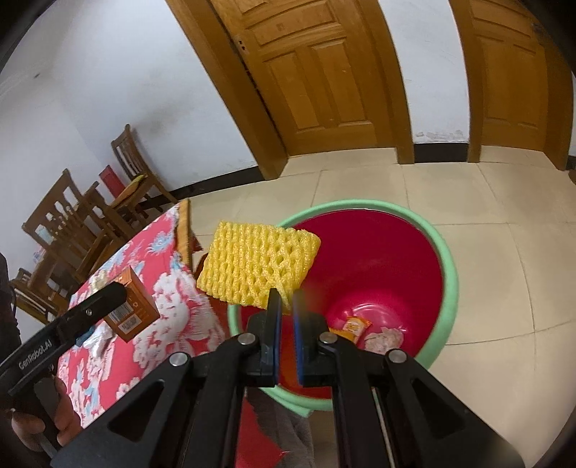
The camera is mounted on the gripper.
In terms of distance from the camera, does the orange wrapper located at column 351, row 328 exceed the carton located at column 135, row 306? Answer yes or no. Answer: Yes.
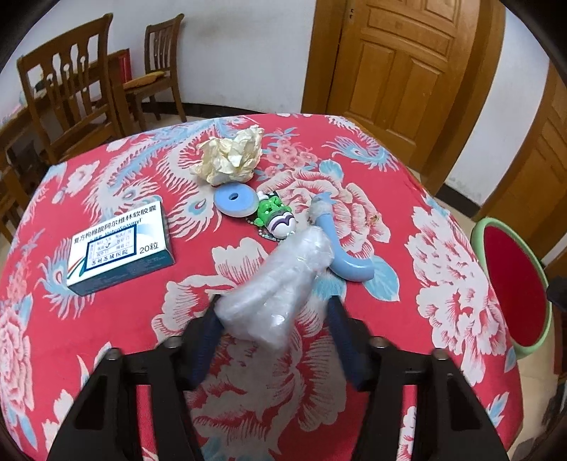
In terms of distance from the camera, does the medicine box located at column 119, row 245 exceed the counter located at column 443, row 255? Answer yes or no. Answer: No.
